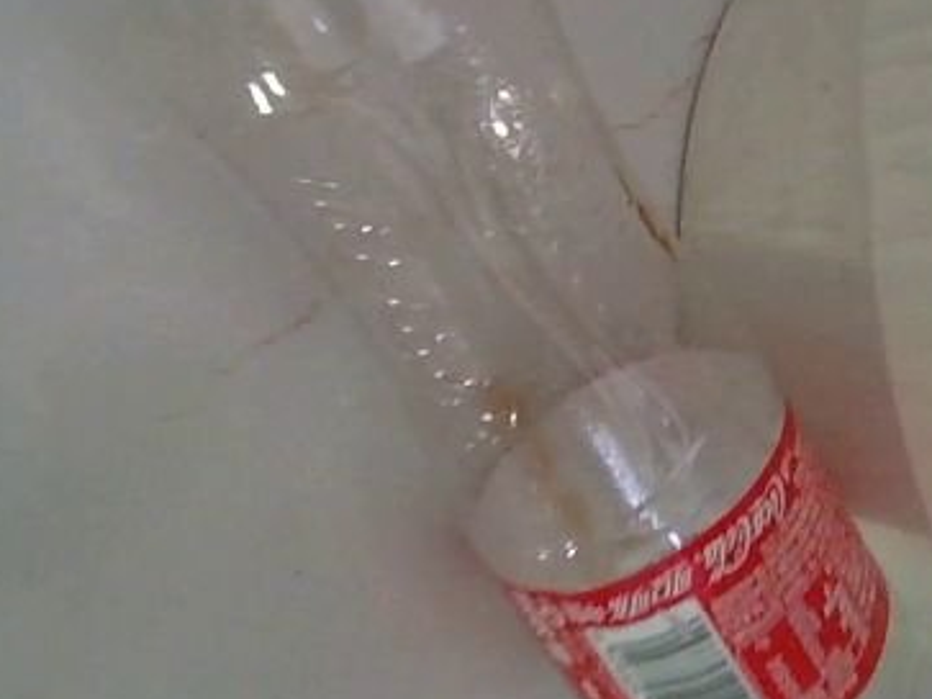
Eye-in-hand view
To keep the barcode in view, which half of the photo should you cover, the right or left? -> left
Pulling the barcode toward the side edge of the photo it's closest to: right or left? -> right
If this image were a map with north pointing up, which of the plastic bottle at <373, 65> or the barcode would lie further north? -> the plastic bottle
